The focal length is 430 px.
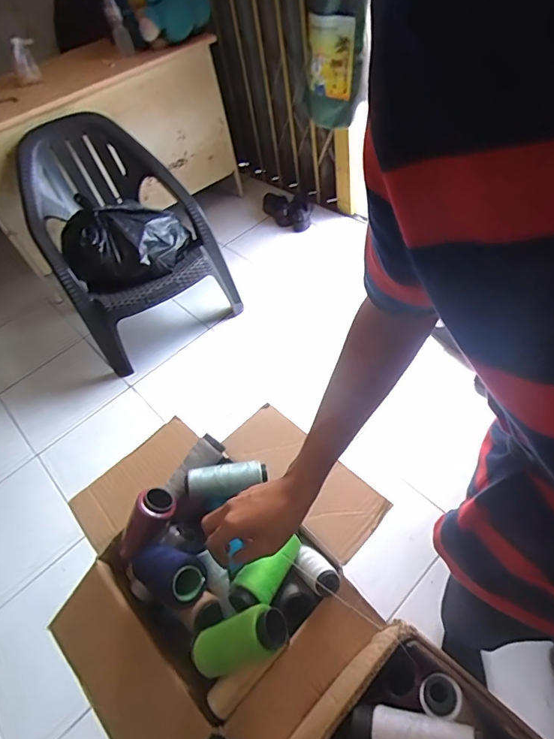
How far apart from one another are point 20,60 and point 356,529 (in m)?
2.00

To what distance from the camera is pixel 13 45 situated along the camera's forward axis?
5.166 feet

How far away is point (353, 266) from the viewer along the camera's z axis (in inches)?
88.96

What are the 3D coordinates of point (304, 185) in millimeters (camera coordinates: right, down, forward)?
(141, -925, 2177)

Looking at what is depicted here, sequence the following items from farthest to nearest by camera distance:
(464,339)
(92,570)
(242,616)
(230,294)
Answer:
(230,294)
(92,570)
(242,616)
(464,339)

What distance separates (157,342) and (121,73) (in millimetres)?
1022

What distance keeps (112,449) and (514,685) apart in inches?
53.98

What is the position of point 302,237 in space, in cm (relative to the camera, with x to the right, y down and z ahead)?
(13.0, -65.0, 213.2)

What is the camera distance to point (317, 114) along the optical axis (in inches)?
65.32

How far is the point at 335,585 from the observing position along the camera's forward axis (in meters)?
0.52

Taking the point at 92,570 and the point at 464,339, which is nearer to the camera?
the point at 464,339

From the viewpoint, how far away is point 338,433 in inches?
17.25

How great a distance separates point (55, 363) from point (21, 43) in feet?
3.81

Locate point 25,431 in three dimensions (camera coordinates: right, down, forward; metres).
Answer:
(-0.861, 0.213, 1.523)

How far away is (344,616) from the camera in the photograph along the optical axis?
552mm

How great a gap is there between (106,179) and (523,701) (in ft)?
6.82

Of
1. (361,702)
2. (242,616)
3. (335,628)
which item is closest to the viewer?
(361,702)

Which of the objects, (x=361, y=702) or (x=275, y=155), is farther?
(x=275, y=155)

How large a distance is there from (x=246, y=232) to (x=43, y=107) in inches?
36.38

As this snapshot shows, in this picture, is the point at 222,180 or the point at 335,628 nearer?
the point at 335,628

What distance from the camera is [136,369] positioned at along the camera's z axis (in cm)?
170.7

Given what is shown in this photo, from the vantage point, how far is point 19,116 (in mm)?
1467

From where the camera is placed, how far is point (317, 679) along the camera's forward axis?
0.53m
